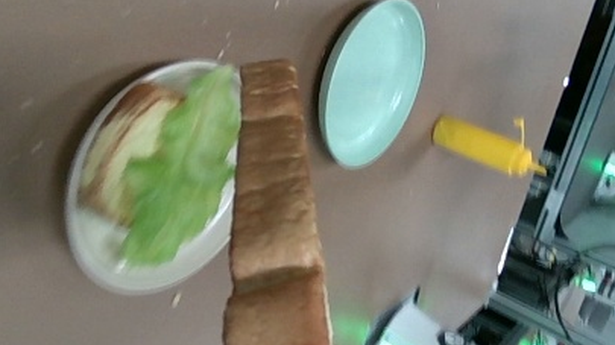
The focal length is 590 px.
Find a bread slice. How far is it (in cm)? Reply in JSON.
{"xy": [129, 131], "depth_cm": 39.9}
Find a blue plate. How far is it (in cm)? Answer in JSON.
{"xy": [375, 66], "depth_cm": 69.9}
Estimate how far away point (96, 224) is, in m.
0.45
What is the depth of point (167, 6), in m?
0.44
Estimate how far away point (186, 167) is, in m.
0.45
